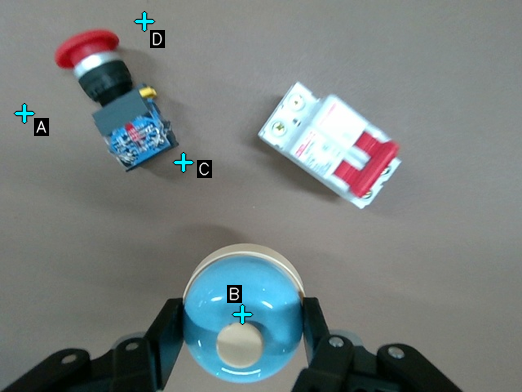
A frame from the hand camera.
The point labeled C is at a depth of 0.219 m.
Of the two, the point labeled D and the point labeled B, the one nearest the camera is the point labeled B.
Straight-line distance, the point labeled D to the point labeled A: 0.100 m.
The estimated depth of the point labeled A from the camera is 0.207 m.
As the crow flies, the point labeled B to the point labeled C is 0.124 m.
